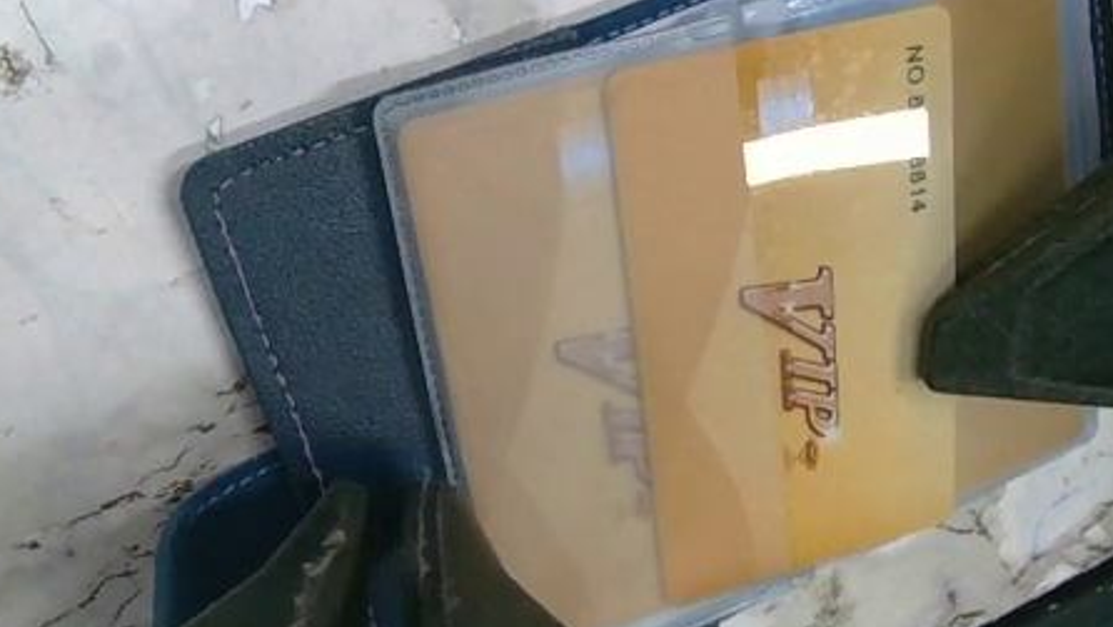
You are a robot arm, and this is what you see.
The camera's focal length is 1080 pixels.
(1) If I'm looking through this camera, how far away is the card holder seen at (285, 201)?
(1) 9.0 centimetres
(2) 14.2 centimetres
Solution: (2)
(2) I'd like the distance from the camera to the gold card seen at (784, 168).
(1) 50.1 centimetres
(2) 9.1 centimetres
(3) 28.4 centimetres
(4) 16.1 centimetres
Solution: (4)
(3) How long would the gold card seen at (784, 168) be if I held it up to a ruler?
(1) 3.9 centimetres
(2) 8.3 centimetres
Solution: (2)
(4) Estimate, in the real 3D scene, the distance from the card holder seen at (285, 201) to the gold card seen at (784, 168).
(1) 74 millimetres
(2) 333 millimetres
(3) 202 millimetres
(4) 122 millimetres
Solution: (1)
